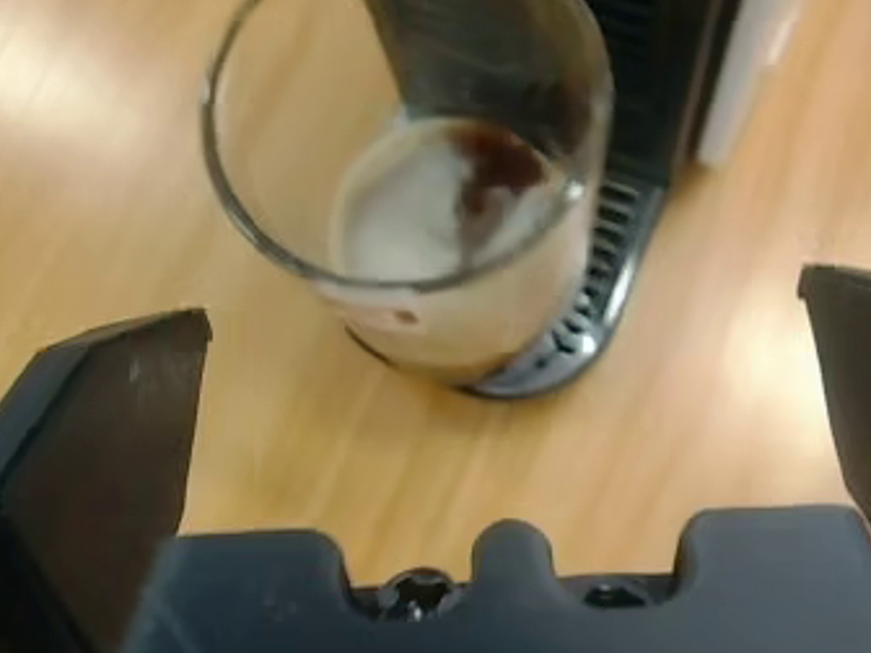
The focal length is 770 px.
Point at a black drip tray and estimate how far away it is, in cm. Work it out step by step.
Pixel: (626, 208)
Edges: (518, 397), (654, 186)
Apparent size = sqrt((654 - 518)**2 + (397 - 186)**2) = 251 px
True size ~ 7.0 cm
Depth = focal length * true size / apparent size = 770 * 7.0 / 251 = 21.5 cm
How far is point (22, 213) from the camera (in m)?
0.258
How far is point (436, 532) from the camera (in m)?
0.218
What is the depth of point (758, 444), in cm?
21.8
